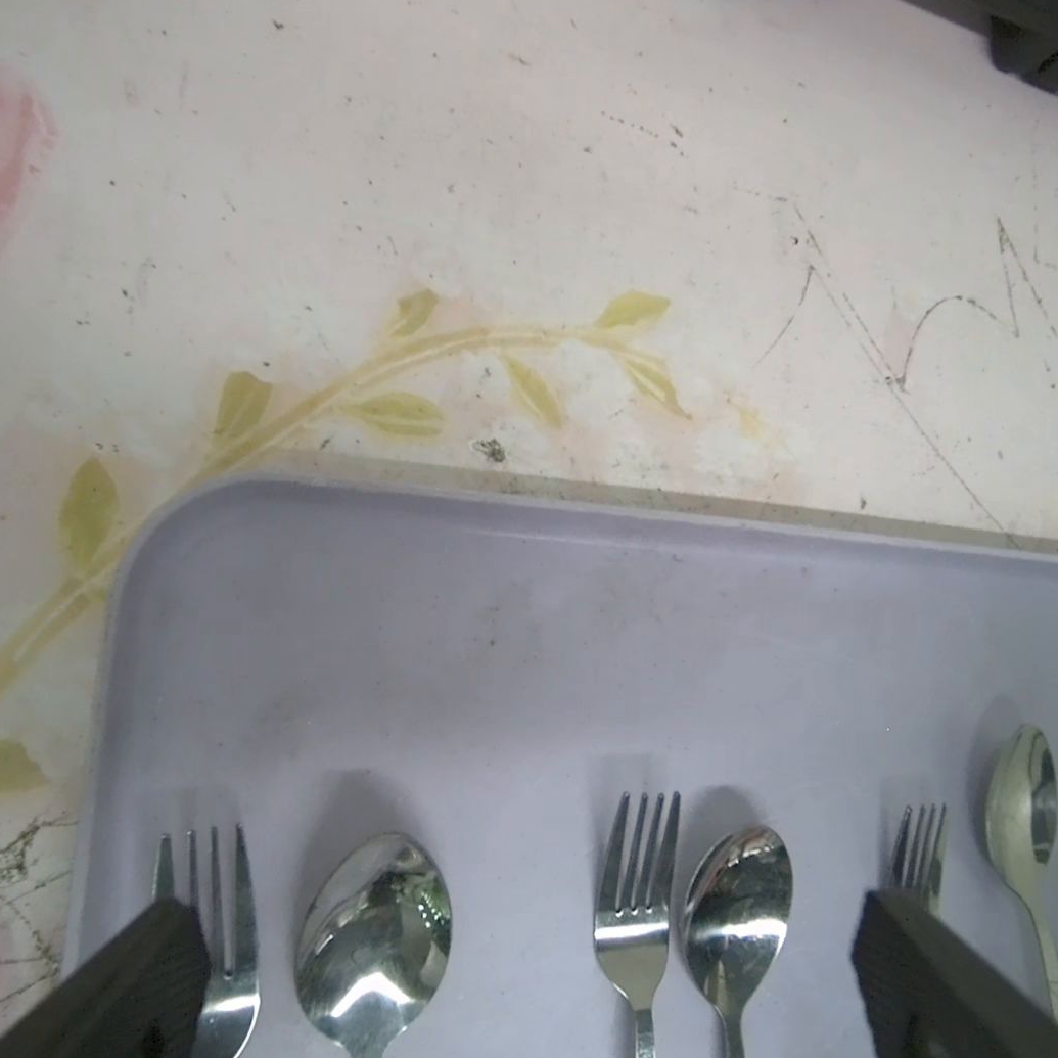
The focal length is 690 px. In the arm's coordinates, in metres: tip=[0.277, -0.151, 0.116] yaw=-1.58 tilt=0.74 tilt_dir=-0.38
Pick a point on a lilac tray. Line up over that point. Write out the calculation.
Lilac tray: pixel (437, 665)
Spot straight below the gripper: (419, 824)
Offset right in the picture ≈ 0.004 m
Offset up in the picture ≈ 0.040 m
Picture right, in the arm's axes = (cos(yaw), sin(yaw)) = (cos(-1.58), sin(-1.58)) = (-0.009, -1.000)
Picture up, in the arm's axes = (-sin(yaw), cos(yaw)) = (1.000, -0.009)
Move = offset right * picture right + offset up * picture up = 0.004 * (-0.009, -1.000) + 0.040 * (1.000, -0.009) = (0.040, -0.004) m
New position = tip + move = (0.277, -0.151) + (0.040, -0.004) = (0.317, -0.155) m
Length of the move = sqrt(0.040^2 + (-0.004)^2) = 0.040 m
Already lined up (within 0.02 m)? 0.040 >= 0.02, so no
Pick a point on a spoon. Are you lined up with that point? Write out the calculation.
Spoon: pixel (375, 941)
Spot straight below the gripper: (419, 824)
Offset right in the picture ≈ -0.013 m
Offset up in the picture ≈ -0.022 m
Picture right, in the arm's axes = (cos(yaw), sin(yaw)) = (cos(-1.58), sin(-1.58)) = (-0.009, -1.000)
Picture up, in the arm's axes = (-sin(yaw), cos(yaw)) = (1.000, -0.009)
Move = offset right * picture right + offset up * picture up = -0.013 * (-0.009, -1.000) + (-0.022) * (1.000, -0.009) = (-0.022, 0.013) m
New position = tip + move = (0.277, -0.151) + (-0.022, 0.013) = (0.255, -0.138) m
Length of the move = sqrt((-0.022)^2 + 0.013^2) = 0.026 m
Lined up (within 0.02 m)? 0.026 >= 0.02, so no
